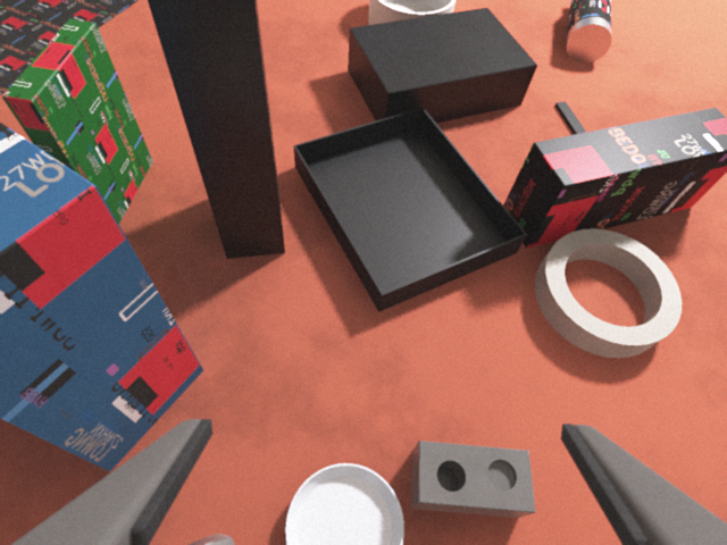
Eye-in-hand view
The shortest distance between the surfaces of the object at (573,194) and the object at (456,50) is 120 millimetres.
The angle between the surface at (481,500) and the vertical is 90 degrees.
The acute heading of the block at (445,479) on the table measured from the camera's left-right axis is 4 degrees.
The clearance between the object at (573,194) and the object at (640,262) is 8 millimetres.
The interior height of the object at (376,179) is 25 millimetres.
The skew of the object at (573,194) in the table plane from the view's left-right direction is 18 degrees.
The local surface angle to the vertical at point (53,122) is 0 degrees.
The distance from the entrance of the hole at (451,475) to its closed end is 20 millimetres.
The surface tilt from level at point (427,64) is 0 degrees.
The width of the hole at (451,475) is 18 millimetres.
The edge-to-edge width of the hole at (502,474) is 18 millimetres.
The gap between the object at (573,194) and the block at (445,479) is 179 millimetres.
